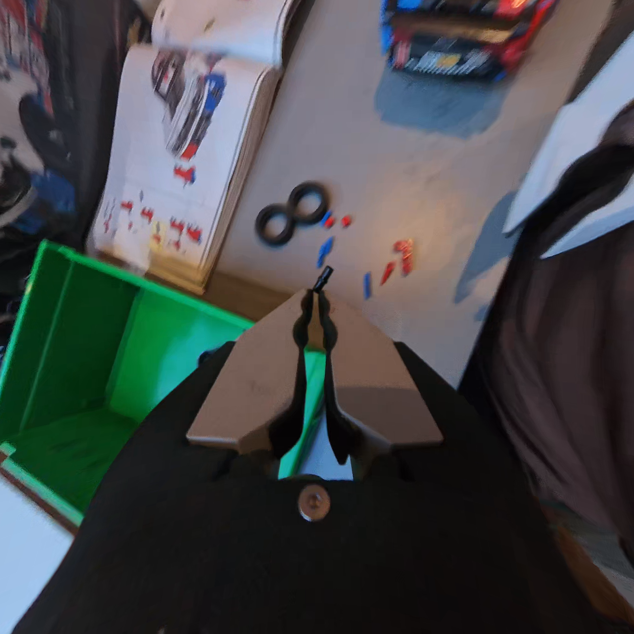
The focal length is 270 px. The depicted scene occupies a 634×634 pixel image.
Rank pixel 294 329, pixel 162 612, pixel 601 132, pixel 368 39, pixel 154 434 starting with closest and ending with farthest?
pixel 162 612 < pixel 154 434 < pixel 294 329 < pixel 601 132 < pixel 368 39

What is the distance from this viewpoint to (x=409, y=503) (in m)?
0.05

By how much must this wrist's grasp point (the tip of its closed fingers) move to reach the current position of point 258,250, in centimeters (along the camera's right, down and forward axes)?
(-6.8, -6.2, 15.6)

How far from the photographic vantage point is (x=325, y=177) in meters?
0.29

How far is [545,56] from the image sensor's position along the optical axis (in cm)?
23.9

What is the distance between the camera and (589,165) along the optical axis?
0.634 feet

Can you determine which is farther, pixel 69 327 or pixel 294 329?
pixel 69 327

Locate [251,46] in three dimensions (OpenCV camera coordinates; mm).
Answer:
(-72, -298, 293)

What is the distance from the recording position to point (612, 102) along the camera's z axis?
126mm

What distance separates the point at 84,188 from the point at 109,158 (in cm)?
5.3

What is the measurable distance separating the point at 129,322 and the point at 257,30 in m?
0.37

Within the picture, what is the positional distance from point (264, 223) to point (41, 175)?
0.869ft

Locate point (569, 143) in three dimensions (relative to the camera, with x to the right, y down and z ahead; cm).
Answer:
(12.9, -8.9, 13.6)

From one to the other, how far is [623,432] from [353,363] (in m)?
0.26

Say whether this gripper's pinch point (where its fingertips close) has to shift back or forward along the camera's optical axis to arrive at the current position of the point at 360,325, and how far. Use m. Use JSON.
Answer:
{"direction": "back", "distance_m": 0.049}

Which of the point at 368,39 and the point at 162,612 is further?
the point at 368,39

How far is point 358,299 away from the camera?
0.910ft

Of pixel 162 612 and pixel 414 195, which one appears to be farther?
pixel 414 195

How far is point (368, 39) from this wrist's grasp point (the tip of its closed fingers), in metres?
0.31

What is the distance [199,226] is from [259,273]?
0.288 feet

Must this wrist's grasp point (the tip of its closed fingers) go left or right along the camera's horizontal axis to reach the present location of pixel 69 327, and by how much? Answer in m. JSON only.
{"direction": "left", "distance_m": 0.273}

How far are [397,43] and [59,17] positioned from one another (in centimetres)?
34.6

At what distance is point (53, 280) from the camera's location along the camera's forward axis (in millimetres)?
267

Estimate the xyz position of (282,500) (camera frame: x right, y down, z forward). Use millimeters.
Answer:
(-7, 34, 50)

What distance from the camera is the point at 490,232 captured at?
0.812 ft

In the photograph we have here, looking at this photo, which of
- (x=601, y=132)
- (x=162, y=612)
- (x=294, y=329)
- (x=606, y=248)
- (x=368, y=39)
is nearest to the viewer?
(x=162, y=612)

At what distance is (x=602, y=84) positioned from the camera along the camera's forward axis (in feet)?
0.42
